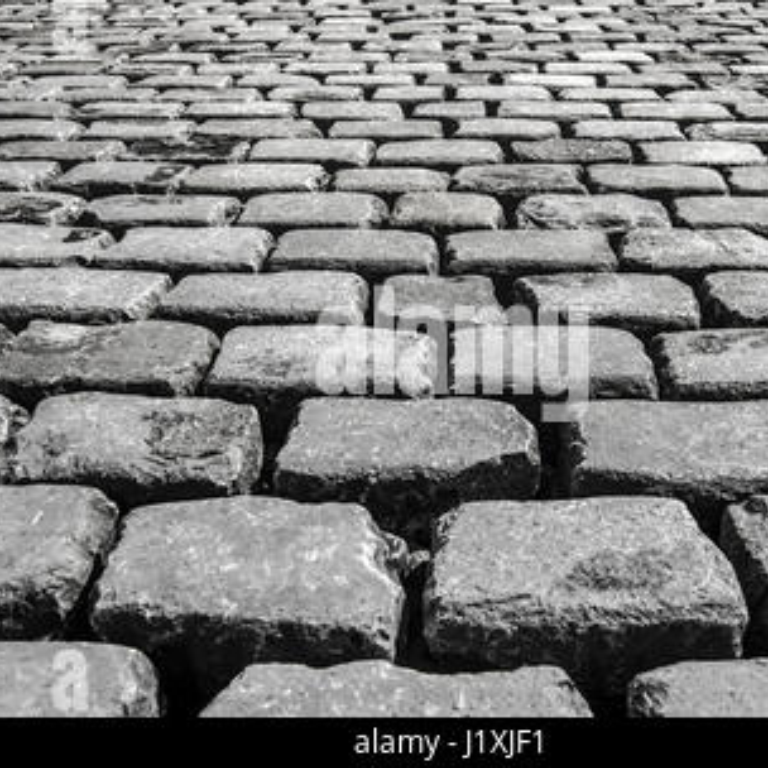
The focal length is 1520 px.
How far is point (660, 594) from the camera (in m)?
0.83
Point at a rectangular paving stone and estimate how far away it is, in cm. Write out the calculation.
Pixel: (395, 693)
Edge pixels: (223, 693), (582, 698)
Apparent size = √((582 − 223)² + (698 − 693)²) = 359 px
Real size ≈ 18.5 cm
Distance = focal length × real size ÷ apparent size = 1520 × 18.5 ÷ 359 = 78.3 cm
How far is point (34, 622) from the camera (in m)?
0.83
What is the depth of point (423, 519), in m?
0.93
